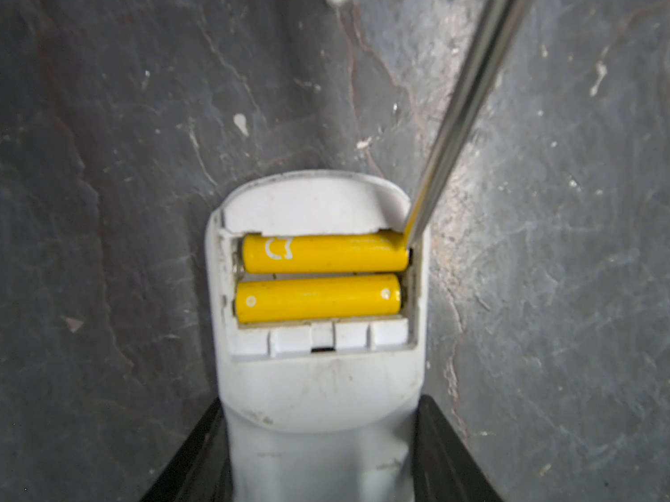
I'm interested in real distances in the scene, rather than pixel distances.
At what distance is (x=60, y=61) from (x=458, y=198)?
0.376ft

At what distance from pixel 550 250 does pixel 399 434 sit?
0.232 feet

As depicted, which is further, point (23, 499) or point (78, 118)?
point (23, 499)

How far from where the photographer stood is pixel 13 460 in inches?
3.71

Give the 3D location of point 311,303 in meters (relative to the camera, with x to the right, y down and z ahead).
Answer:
(-0.006, 0.012, 0.077)

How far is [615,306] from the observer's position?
10.4 cm

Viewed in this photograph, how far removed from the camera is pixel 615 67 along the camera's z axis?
89 mm

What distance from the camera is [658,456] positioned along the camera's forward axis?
0.119 m

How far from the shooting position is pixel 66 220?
0.268ft

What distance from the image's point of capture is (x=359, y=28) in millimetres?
80

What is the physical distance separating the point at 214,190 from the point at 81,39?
4.8 cm

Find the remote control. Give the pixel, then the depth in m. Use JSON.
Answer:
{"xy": [316, 202], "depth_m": 0.075}

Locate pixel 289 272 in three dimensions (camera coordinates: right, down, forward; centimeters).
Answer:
(-1.2, 0.5, 7.7)

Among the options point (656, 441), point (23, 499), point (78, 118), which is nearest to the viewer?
point (78, 118)

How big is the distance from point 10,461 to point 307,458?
0.328 feet

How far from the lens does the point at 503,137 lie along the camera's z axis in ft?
0.293

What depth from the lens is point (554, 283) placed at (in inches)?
3.95
